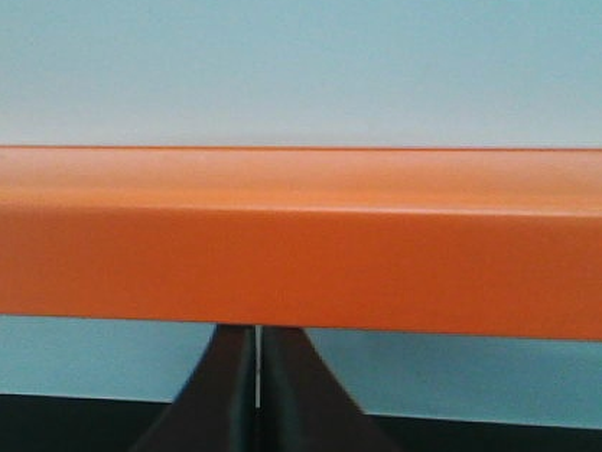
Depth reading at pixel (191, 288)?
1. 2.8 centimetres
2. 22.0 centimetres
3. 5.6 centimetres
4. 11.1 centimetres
4
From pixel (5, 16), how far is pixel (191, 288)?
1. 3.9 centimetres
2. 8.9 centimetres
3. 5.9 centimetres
3
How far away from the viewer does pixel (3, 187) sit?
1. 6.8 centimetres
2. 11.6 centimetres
2
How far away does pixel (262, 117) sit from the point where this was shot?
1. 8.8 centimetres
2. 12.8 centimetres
2
